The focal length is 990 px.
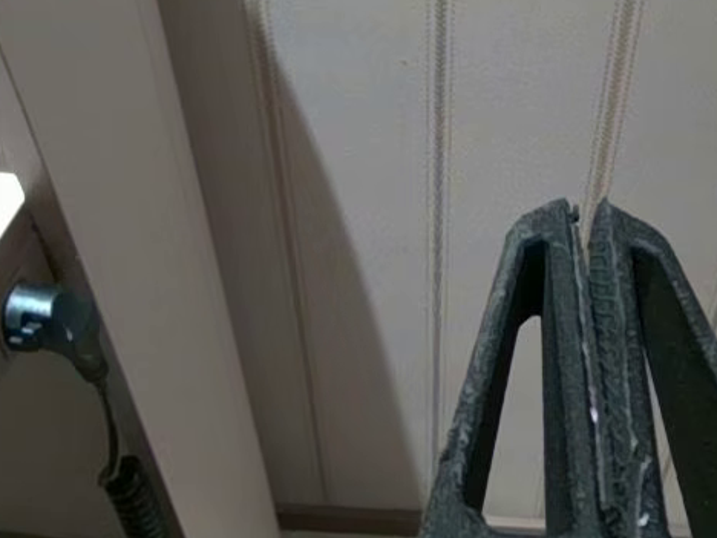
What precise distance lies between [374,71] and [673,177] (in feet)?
0.698

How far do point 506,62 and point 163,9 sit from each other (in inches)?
8.60

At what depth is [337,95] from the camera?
670 millimetres

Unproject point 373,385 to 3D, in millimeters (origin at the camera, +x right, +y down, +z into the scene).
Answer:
(15, 107, 924)

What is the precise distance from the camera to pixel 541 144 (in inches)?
25.94

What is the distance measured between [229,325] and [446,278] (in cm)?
17.6

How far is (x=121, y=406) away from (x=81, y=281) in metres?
0.107

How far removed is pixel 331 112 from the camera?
26.80 inches

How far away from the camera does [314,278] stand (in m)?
0.821

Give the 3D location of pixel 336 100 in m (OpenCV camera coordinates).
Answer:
(-0.013, -0.113, 0.672)

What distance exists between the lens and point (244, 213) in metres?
0.778

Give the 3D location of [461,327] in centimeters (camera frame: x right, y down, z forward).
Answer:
(8.7, 4.8, 82.5)

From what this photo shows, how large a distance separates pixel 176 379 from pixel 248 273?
16.7 cm

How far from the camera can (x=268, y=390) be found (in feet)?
3.151

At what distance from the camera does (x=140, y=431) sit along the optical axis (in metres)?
0.623

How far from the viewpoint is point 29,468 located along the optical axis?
1.097m

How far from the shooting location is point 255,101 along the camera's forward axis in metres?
0.689

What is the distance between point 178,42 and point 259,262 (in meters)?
0.212
